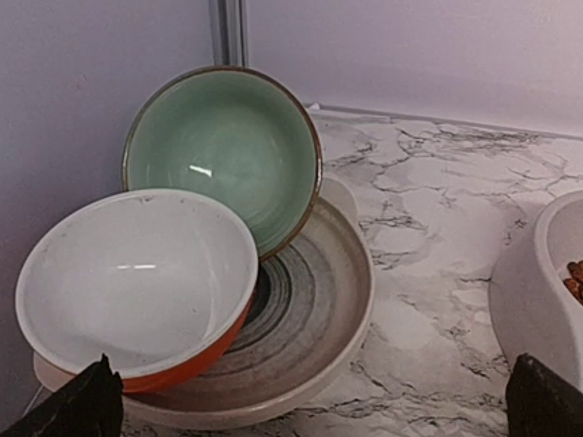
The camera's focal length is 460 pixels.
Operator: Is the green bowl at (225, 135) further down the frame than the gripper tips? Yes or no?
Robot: No.
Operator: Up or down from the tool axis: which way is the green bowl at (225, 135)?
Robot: Down.
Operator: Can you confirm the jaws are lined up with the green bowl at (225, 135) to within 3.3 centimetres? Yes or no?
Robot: No.
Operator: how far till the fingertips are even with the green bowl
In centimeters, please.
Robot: 20.5 centimetres.
